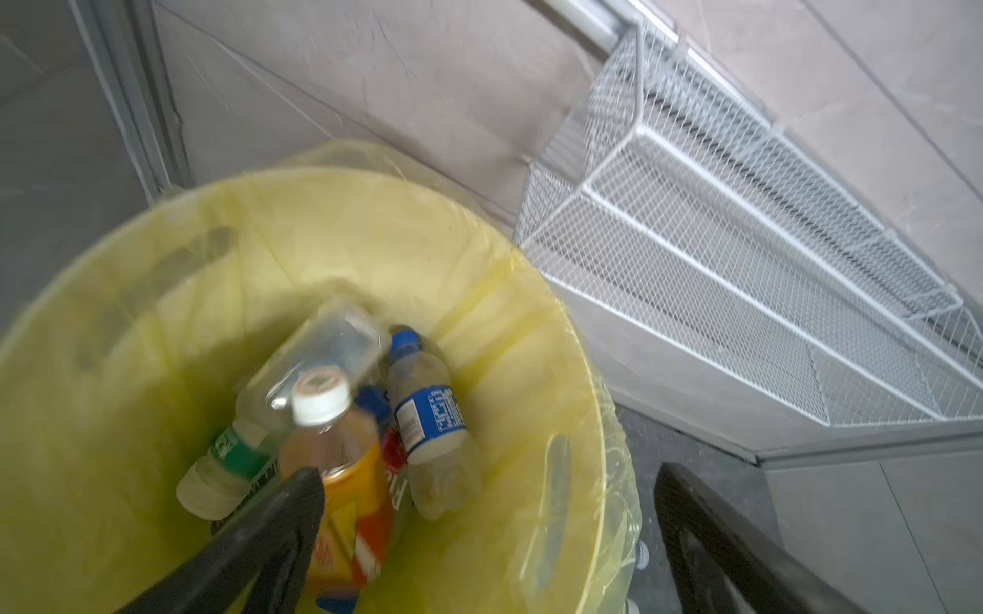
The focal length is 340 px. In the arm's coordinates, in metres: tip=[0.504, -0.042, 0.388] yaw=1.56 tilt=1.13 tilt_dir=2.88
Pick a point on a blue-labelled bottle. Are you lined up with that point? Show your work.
Blue-labelled bottle: at (430, 420)
Spot straight below the gripper: (361, 524)
Error right in the image ≈ 0.046 m
Error up in the image ≈ 0.073 m
Image right, in the arm's axes = (cos(yaw), sin(yaw)) = (cos(1.56), sin(1.56)) = (0.011, 1.000)
Image up, in the arm's axes = (-sin(yaw), cos(yaw)) = (-1.000, 0.011)
Move = error right × image right + error up × image up = 0.046 × (0.011, 1.000) + 0.073 × (-1.000, 0.011) = (-0.072, 0.047) m
New position = tip + move = (0.504, -0.042) + (-0.072, 0.047) = (0.432, 0.005) m
Length of the move = √((-0.072)² + 0.047²) = 0.086 m
Lined up (within 0.02 m)? 0.086 ≥ 0.02, so no
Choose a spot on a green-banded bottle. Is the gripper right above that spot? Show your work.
Green-banded bottle: at (234, 452)
Spot straight below the gripper: (361, 524)
Error right in the image ≈ -0.090 m
Error up in the image ≈ 0.044 m
Image right, in the arm's axes = (cos(yaw), sin(yaw)) = (cos(1.56), sin(1.56)) = (0.011, 1.000)
Image up, in the arm's axes = (-sin(yaw), cos(yaw)) = (-1.000, 0.011)
Move = error right × image right + error up × image up = -0.090 × (0.011, 1.000) + 0.044 × (-1.000, 0.011) = (-0.045, -0.090) m
New position = tip + move = (0.504, -0.042) + (-0.045, -0.090) = (0.459, -0.132) m
Length of the move = √((-0.045)² + (-0.090)²) = 0.101 m
Lined up (within 0.02 m)? 0.101 ≥ 0.02, so no
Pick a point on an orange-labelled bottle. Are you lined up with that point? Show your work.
Orange-labelled bottle: at (341, 467)
Spot straight below the gripper: (361, 524)
Error right in the image ≈ -0.021 m
Error up in the image ≈ 0.028 m
Image right, in the arm's axes = (cos(yaw), sin(yaw)) = (cos(1.56), sin(1.56)) = (0.011, 1.000)
Image up, in the arm's axes = (-sin(yaw), cos(yaw)) = (-1.000, 0.011)
Move = error right × image right + error up × image up = -0.021 × (0.011, 1.000) + 0.028 × (-1.000, 0.011) = (-0.028, -0.021) m
New position = tip + move = (0.504, -0.042) + (-0.028, -0.021) = (0.476, -0.063) m
Length of the move = √((-0.028)² + (-0.021)²) = 0.035 m
Lined up (within 0.02 m)? 0.035 ≥ 0.02, so no
